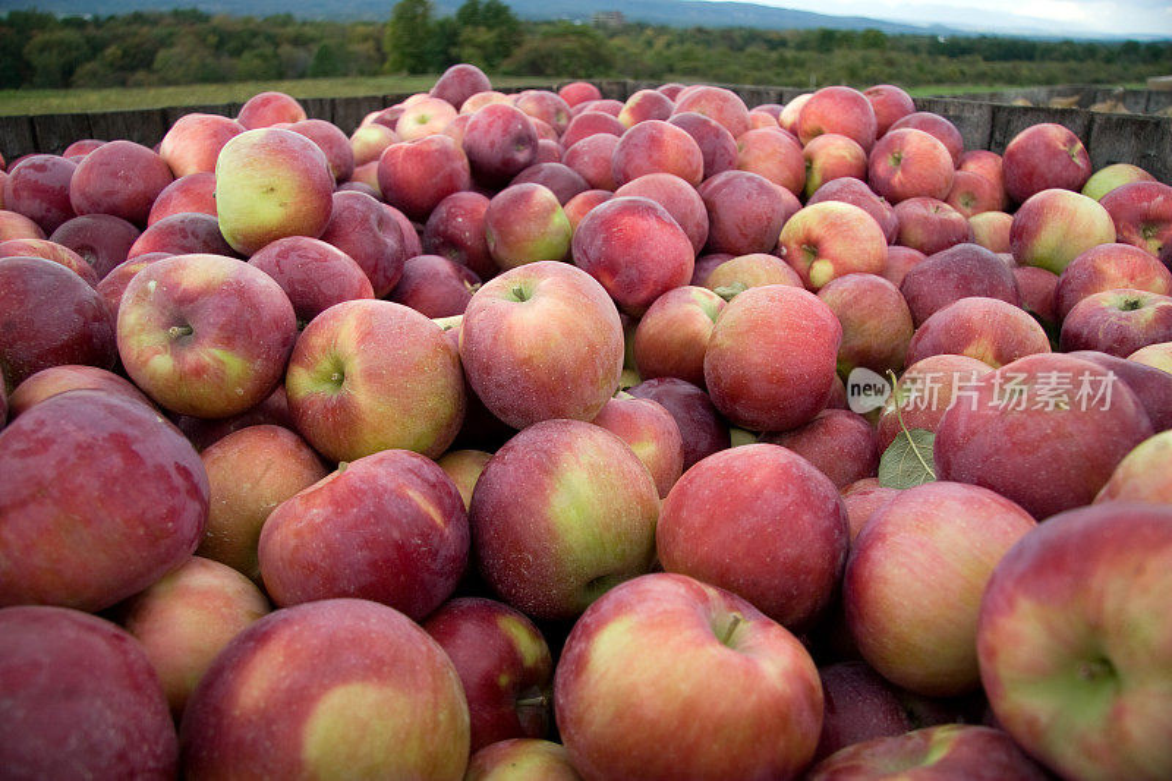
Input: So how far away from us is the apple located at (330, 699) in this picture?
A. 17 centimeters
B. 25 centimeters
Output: B. 25 centimeters
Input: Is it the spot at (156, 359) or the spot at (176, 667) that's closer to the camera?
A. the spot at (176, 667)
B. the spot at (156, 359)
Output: A. the spot at (176, 667)
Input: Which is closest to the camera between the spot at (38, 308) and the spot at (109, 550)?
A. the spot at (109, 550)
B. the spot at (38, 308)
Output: A. the spot at (109, 550)
